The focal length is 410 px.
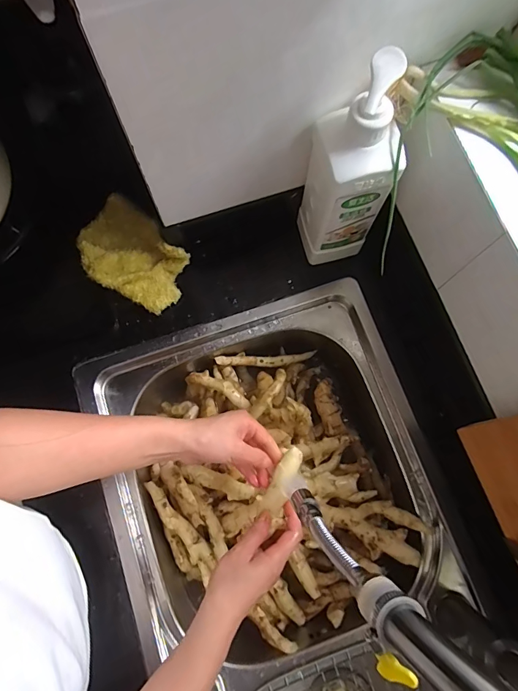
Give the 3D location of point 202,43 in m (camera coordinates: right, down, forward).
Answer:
(-0.043, -0.227, 0.307)

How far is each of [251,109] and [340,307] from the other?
0.299m

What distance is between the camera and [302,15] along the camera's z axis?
312 mm

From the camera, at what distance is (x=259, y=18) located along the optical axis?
304 mm

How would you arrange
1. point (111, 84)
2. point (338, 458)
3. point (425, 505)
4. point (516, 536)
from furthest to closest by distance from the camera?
point (338, 458), point (425, 505), point (516, 536), point (111, 84)

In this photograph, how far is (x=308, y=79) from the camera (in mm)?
372

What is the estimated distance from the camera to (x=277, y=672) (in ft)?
1.596

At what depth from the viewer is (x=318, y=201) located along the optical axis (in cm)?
47.3

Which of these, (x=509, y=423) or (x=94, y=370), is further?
(x=94, y=370)

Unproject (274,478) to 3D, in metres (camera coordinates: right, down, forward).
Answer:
(0.017, 0.153, 0.470)

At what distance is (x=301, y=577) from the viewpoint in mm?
534

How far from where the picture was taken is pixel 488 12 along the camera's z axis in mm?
374

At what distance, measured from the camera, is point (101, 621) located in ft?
1.573

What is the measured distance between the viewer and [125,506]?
1.716 feet

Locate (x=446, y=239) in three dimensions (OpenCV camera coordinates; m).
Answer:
(0.219, -0.123, 0.476)

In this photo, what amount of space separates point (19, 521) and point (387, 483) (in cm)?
46.5

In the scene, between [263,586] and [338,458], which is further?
[338,458]

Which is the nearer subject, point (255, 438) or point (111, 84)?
point (111, 84)

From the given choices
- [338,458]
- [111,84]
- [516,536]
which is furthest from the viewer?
[338,458]

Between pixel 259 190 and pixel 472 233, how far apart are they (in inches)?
9.97

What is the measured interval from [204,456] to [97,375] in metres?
0.214

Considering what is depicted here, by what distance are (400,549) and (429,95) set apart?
50.3cm

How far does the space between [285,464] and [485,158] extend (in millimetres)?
372
